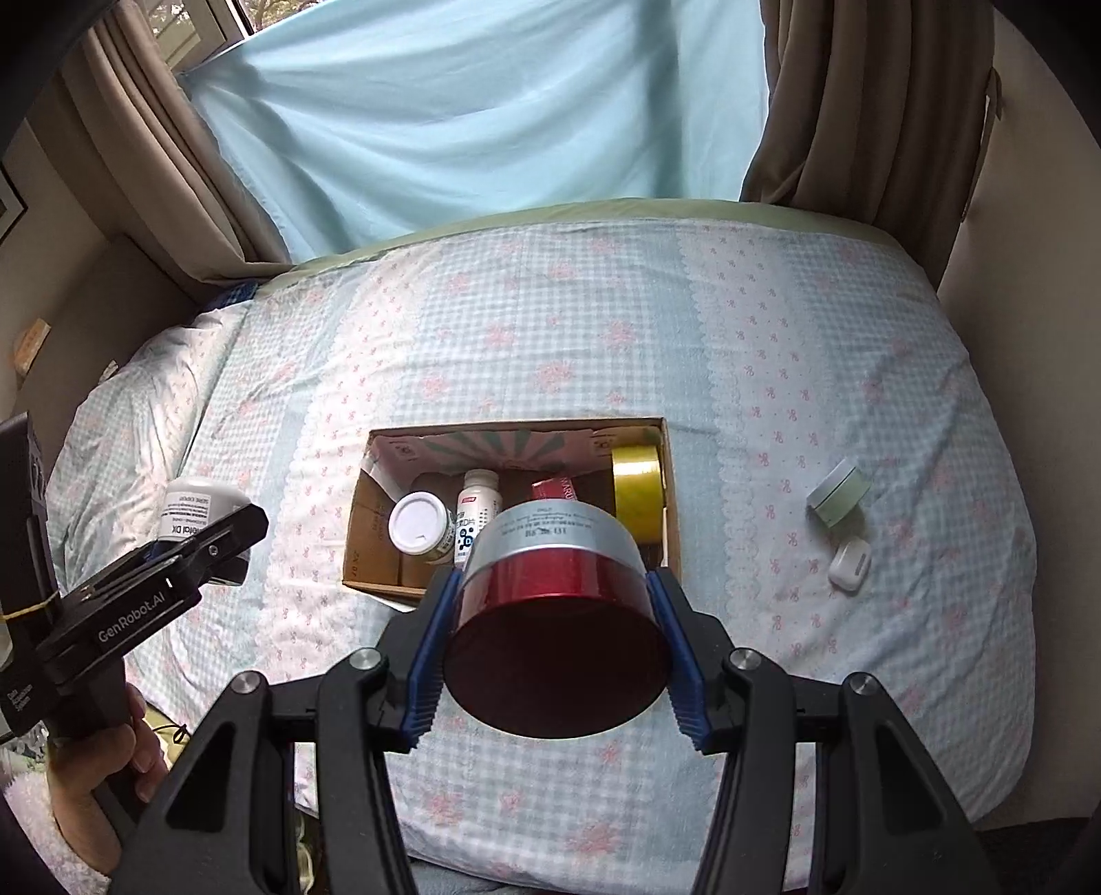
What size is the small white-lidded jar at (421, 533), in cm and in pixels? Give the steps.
Real span ≈ 6.8 cm
Endpoints: (412, 556), (437, 497)
Span in the image = √((437 - 412)² + (556 - 497)²) = 64 px
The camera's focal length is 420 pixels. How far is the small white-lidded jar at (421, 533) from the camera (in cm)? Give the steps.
Distance = focal length · real span / span in the image = 420 · 6.8 / 64 = 44.6 cm
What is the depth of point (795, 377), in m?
0.470
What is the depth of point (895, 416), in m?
0.418
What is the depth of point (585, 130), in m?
0.700
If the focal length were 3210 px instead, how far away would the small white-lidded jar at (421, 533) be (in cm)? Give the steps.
Distance = focal length · real span / span in the image = 3210 · 6.8 / 64 = 341.1 cm
